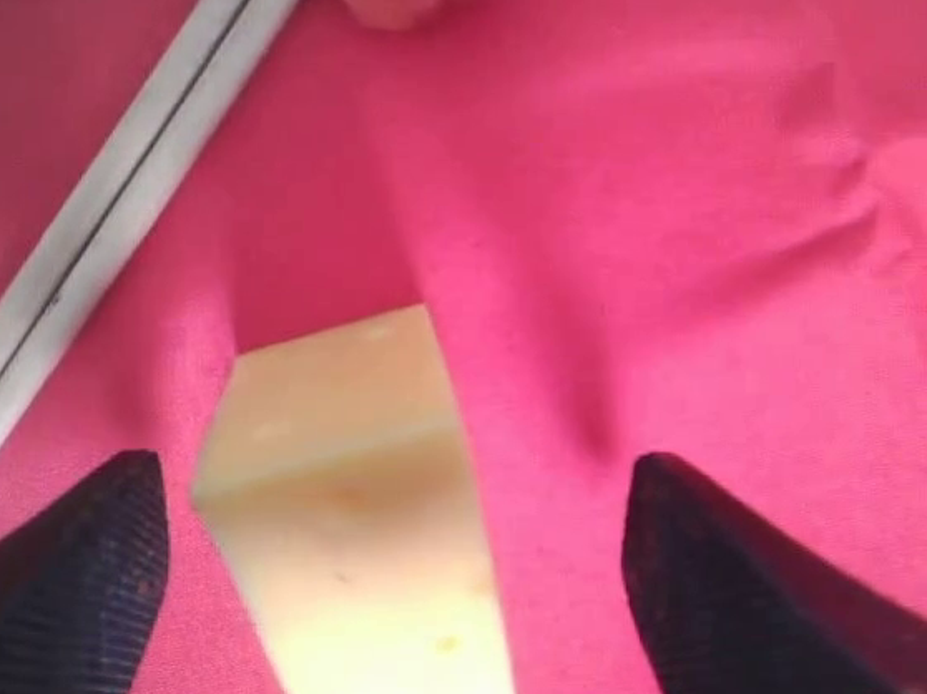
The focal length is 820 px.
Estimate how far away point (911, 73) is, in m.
0.140
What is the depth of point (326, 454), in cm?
9.5
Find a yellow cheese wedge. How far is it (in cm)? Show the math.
Position in the image: (336, 497)
Opposite edges: (230, 565), (477, 506)
Size in pixels = √((477 - 230)² + (565 - 506)²) = 254 px
Real size ≈ 3.0 cm
Depth = focal length · real size / size in pixels = 820 · 3.0 / 254 = 9.7 cm
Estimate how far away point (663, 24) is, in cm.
14.3
